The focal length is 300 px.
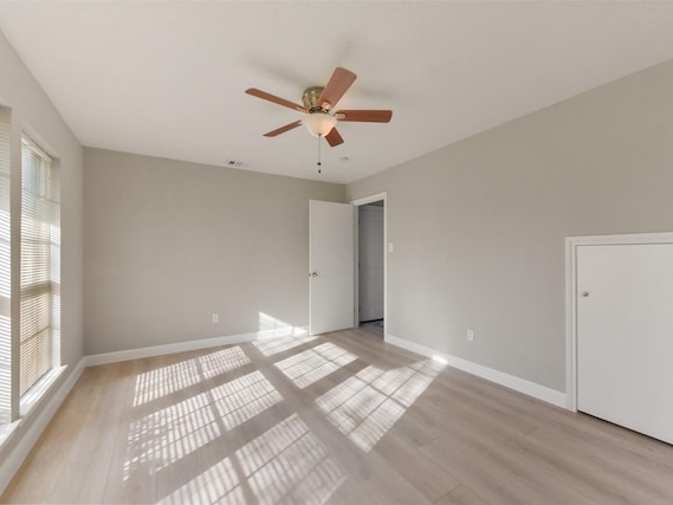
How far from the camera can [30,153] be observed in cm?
230

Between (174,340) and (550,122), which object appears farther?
(174,340)

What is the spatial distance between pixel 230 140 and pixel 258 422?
2.63 metres

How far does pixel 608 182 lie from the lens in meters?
2.10

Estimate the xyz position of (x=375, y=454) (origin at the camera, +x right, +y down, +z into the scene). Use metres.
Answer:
(0.24, 1.23, 1.84)

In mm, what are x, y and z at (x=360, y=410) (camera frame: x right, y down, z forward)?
(189, 1237, 2353)

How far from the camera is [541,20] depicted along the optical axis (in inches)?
60.9

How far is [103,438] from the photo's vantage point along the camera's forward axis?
2.07 metres

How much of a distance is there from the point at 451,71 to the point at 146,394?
3.51m

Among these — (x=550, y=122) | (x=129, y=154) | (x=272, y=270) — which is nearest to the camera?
(x=550, y=122)

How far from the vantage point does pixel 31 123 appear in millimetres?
2070

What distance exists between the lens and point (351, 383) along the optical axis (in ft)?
9.32

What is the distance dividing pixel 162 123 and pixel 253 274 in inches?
83.9

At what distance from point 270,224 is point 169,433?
9.26 ft

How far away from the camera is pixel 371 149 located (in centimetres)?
342

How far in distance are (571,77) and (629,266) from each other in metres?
1.37

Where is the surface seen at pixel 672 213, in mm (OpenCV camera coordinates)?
(2123, -247, 1841)

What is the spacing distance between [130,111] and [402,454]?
3283 millimetres

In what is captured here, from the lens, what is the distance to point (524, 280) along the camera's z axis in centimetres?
260

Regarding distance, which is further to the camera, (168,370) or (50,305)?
(168,370)

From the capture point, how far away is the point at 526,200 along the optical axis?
2.59 meters

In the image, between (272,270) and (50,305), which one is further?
(272,270)

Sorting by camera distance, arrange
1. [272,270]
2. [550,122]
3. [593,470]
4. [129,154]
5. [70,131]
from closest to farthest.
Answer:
1. [593,470]
2. [550,122]
3. [70,131]
4. [129,154]
5. [272,270]
